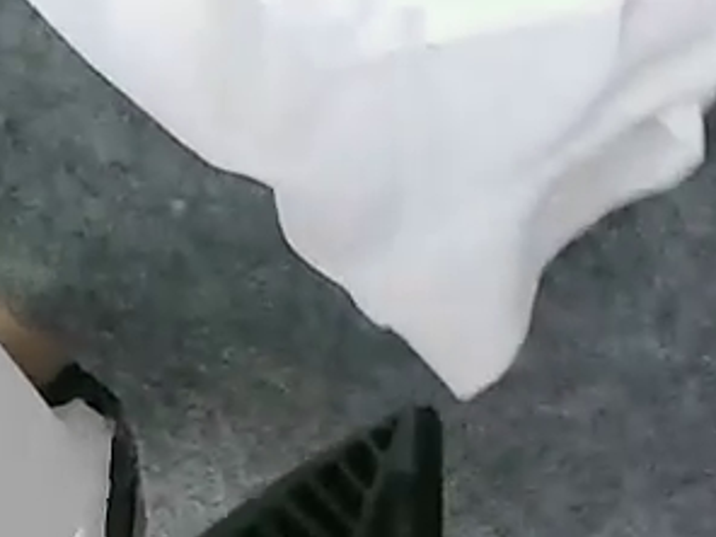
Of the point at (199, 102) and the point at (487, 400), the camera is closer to the point at (199, 102).
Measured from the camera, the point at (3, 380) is 223 mm away.
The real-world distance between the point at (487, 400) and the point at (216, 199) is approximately 69 mm.
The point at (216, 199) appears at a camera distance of 216 mm.
